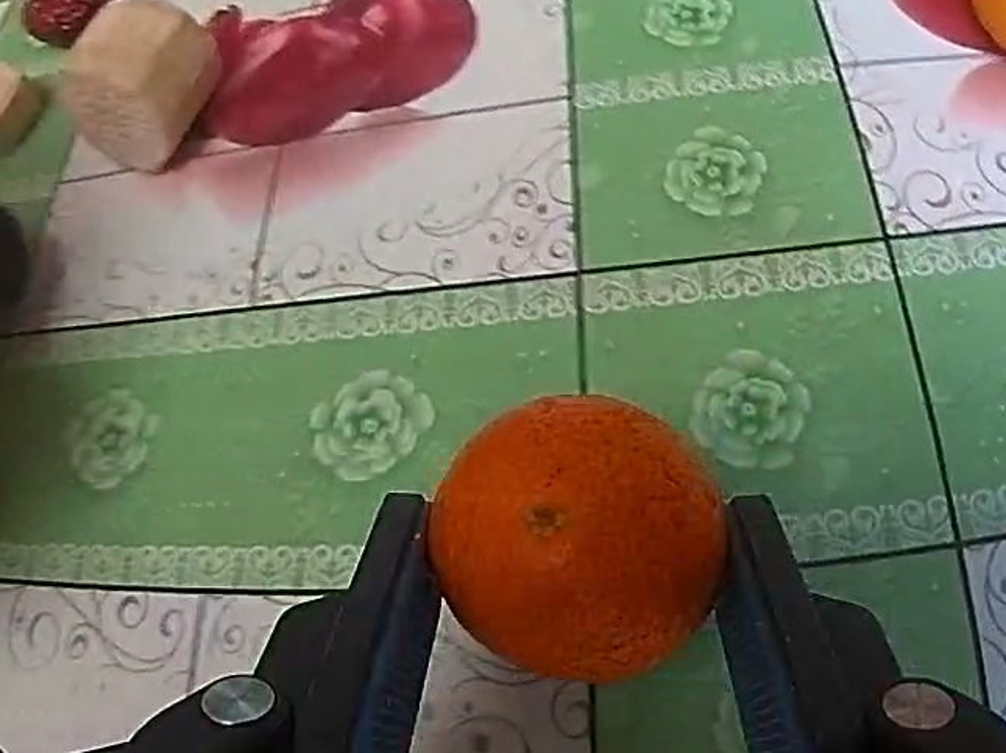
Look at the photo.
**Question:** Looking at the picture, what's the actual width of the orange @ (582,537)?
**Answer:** 0.035 m.

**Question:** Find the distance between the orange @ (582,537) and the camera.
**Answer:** 0.102 m.

